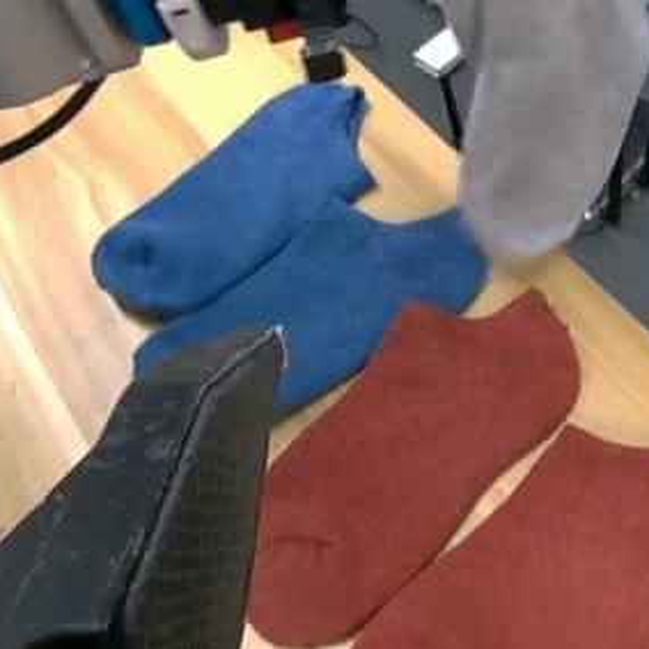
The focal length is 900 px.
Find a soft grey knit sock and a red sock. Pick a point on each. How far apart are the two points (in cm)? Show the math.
Soft grey knit sock: at (544, 10), depth ≈ 33.2 cm
Red sock: at (459, 395), depth ≈ 42.0 cm
Difference across the image ≈ 16.0 cm
Depth difference = 42.0 - 33.2 = 8.8 cm
Total distance = √(difference across the image² + depth difference²) = √(16.0² + 8.8²) = 18.3 cm
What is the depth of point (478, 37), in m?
0.36
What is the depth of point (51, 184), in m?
0.53
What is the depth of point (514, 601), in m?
0.37
